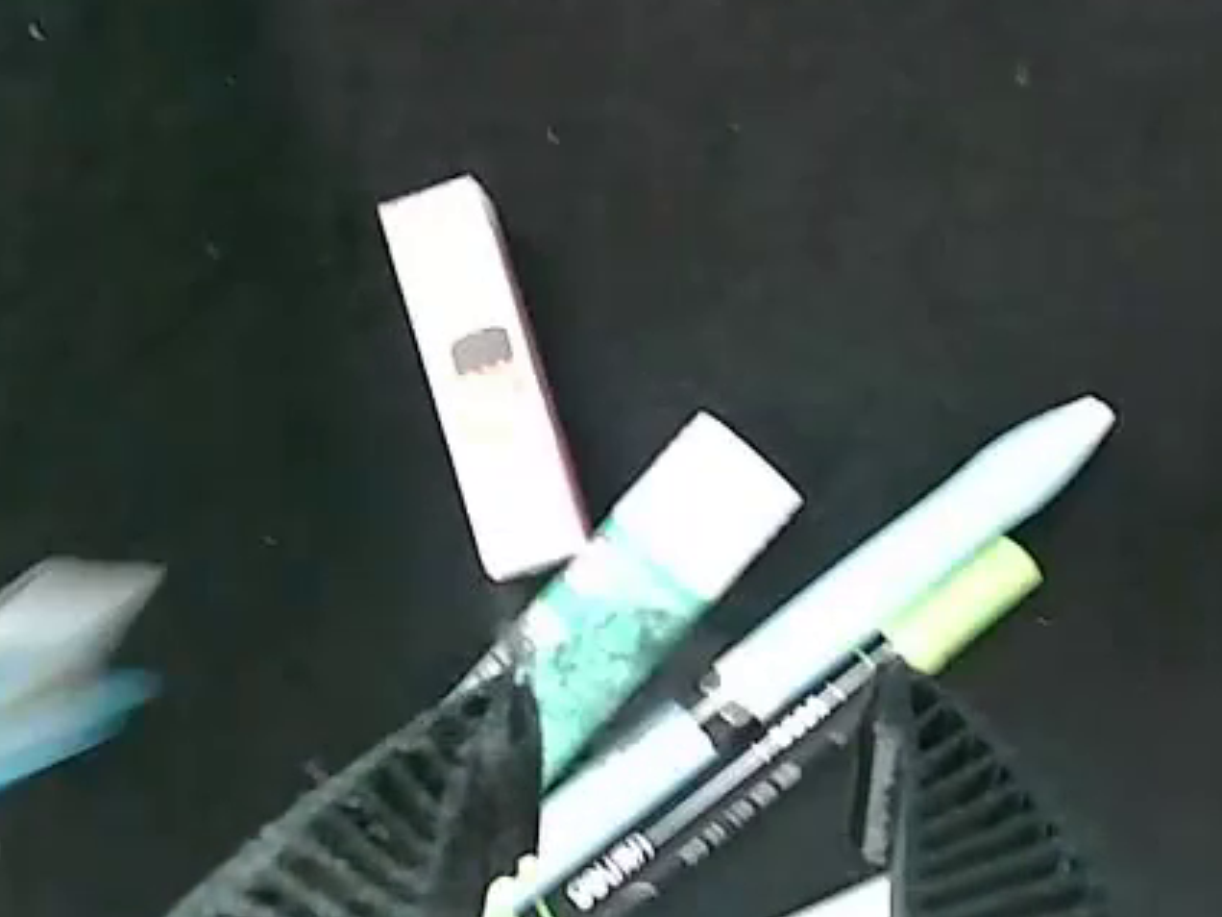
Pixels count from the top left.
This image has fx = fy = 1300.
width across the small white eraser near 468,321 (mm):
18
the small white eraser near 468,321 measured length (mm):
63
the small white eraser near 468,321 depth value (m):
0.205
